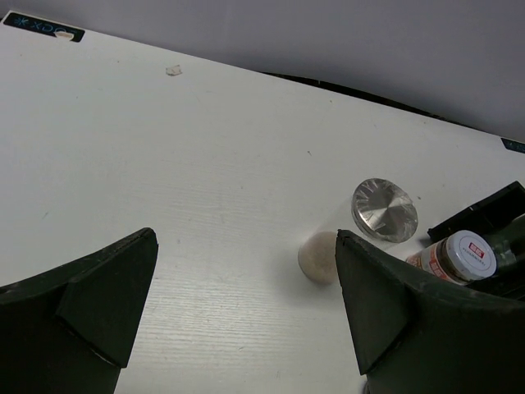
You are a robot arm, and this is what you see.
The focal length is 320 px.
- remaining fingertip advance to the small label-lidded jar near (x=462, y=258): 4.2 inches
- remaining fingertip advance to the silver lid near (x=383, y=209): 4.1 inches
- the silver lid near (x=383, y=209) lateral offset relative to the gripper: 4.9 inches to the right
